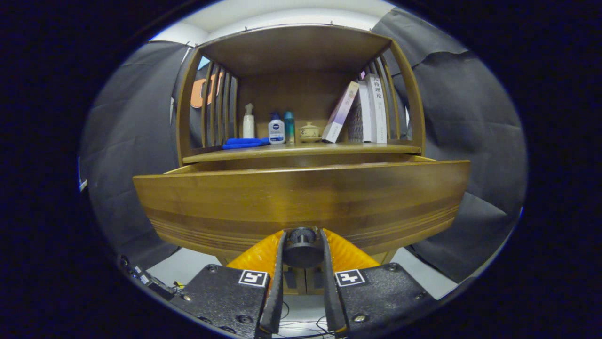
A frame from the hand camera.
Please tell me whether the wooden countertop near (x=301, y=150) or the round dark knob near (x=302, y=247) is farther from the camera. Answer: the wooden countertop
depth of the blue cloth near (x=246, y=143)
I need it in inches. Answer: 17.7 inches
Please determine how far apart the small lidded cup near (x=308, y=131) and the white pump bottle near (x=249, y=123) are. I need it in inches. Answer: 9.1 inches
